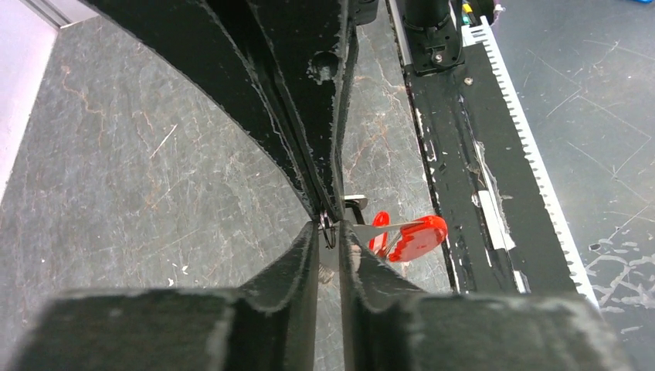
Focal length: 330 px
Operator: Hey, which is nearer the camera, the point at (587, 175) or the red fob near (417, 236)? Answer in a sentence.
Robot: In this photo, of the point at (587, 175) and the red fob near (417, 236), the one closer to the camera is the red fob near (417, 236).
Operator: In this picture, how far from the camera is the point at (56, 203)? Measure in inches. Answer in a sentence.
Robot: The camera's distance to the point at (56, 203) comes out to 21.2 inches.
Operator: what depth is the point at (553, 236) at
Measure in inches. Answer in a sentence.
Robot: The depth of the point at (553, 236) is 14.0 inches.
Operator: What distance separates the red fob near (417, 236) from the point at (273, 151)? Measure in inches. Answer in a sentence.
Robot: As the crow flies, the red fob near (417, 236) to the point at (273, 151) is 4.4 inches.
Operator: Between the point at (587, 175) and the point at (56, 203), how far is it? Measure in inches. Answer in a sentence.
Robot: The 3D distance between the point at (56, 203) and the point at (587, 175) comes to 29.8 inches.
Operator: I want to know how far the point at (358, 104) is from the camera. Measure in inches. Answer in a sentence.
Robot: The camera sees the point at (358, 104) at a depth of 18.8 inches.
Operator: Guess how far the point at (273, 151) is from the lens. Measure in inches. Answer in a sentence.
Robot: In camera coordinates, the point at (273, 151) has a depth of 4.3 inches.
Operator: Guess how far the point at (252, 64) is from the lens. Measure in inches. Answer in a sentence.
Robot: The estimated depth of the point at (252, 64) from the camera is 3.3 inches.
